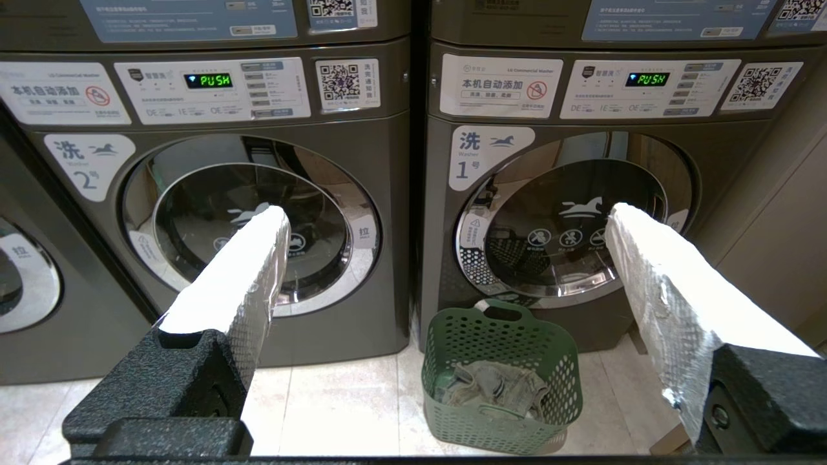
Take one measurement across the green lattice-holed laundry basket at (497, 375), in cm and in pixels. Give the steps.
True size ≈ 39.7 cm
Edges: (423, 365), (580, 388)
Apparent size = √((580 − 423)² + (388 − 365)²) = 159 px
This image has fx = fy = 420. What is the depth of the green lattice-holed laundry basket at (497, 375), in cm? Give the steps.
Depth = focal length × true size / apparent size = 420 × 39.7 / 159 = 104.9 cm
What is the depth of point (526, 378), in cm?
121.5
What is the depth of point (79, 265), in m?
0.96
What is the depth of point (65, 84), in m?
0.65
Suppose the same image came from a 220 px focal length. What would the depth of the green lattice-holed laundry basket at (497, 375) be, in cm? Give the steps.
Depth = focal length × true size / apparent size = 220 × 39.7 / 159 = 54.9 cm
